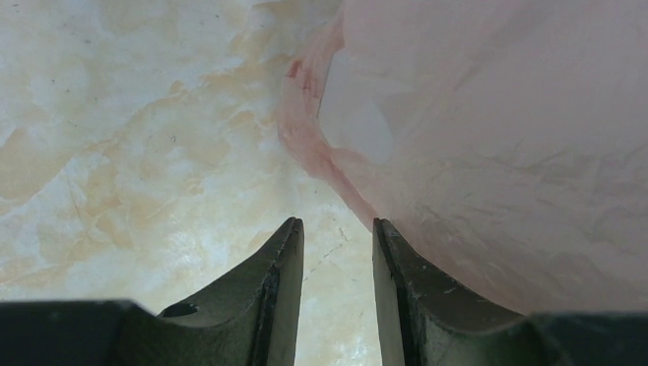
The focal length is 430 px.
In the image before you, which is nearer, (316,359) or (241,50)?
(241,50)

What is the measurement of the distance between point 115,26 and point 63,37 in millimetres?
22

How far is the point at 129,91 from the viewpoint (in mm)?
205

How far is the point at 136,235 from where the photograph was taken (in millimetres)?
222

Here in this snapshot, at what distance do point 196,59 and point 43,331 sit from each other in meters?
0.197

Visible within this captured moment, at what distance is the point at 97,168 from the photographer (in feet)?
0.683

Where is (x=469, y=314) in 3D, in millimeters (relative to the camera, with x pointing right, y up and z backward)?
(27, -24, -77)

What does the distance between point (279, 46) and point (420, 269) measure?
162 millimetres

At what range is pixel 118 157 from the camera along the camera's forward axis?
0.211 metres

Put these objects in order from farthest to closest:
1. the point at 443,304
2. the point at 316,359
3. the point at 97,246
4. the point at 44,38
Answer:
1. the point at 316,359
2. the point at 97,246
3. the point at 44,38
4. the point at 443,304

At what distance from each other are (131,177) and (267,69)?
89 millimetres

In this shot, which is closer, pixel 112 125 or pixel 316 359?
pixel 112 125

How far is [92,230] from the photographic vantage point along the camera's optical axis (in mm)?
214

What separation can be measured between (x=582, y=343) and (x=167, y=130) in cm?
21.2

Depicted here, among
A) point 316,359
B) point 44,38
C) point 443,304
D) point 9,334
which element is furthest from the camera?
point 316,359

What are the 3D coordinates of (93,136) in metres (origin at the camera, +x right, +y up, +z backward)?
(-0.110, 0.022, -0.204)

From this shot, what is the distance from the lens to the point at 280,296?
0.323 ft

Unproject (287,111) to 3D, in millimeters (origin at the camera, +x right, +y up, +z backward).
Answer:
(-20, 40, -236)

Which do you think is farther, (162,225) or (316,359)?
(316,359)

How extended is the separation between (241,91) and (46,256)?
12.5cm

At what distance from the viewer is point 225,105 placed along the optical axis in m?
0.223

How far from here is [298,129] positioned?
236 millimetres

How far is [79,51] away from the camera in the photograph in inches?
7.65
